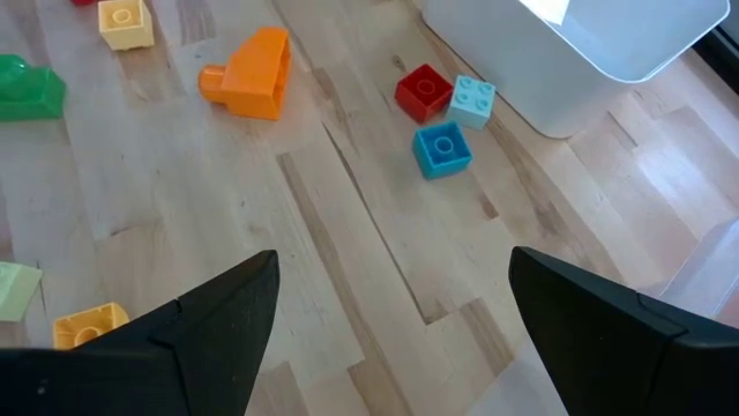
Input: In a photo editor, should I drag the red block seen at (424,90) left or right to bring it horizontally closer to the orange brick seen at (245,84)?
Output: left
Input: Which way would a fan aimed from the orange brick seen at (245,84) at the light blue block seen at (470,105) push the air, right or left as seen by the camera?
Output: right
